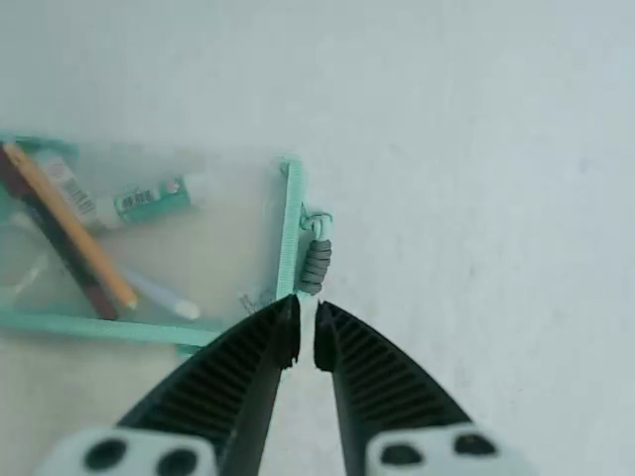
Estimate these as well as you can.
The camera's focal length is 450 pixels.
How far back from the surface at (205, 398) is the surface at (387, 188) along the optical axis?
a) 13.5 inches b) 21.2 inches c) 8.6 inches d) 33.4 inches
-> c)
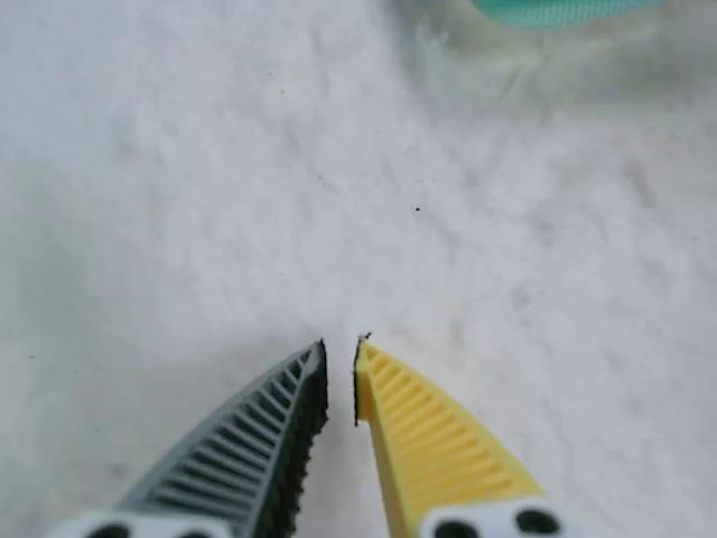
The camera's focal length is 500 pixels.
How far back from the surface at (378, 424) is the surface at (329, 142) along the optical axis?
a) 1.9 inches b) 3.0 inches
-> a)
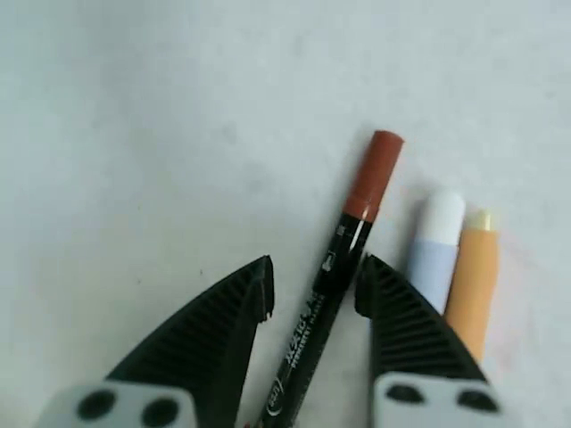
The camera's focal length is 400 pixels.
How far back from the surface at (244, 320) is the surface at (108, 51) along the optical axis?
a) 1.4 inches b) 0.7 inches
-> a)
